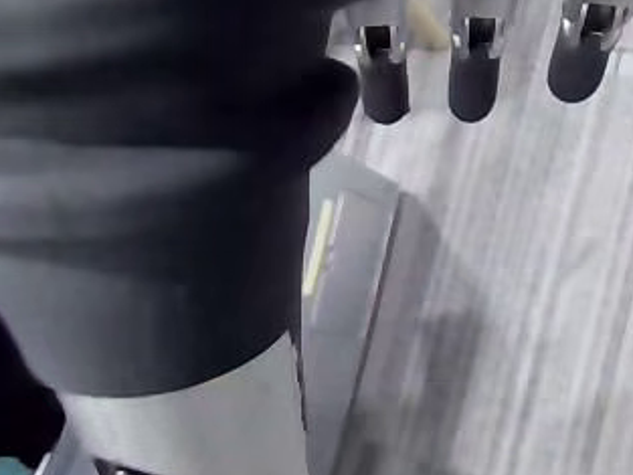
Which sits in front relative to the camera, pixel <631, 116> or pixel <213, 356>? pixel <213, 356>
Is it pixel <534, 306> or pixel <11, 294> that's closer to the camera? pixel <11, 294>
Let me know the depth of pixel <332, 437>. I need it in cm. 62.9
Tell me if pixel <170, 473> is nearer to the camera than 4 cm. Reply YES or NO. NO
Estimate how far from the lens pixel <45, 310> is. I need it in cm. 6.7
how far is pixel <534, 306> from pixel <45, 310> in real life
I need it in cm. 57.6
